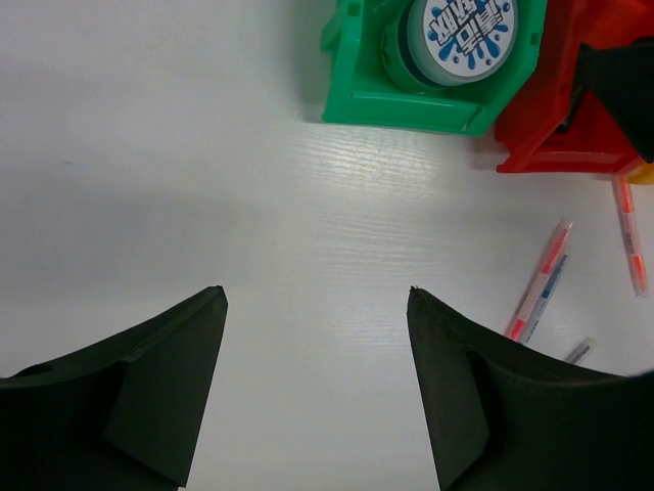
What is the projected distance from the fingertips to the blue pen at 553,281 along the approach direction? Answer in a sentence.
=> Along where the gripper points, the separation between its tips and the blue pen at 553,281 is 0.133 m.
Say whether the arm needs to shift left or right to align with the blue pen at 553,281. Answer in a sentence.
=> In the photo, the blue pen at 553,281 is found to the right of the gripper.
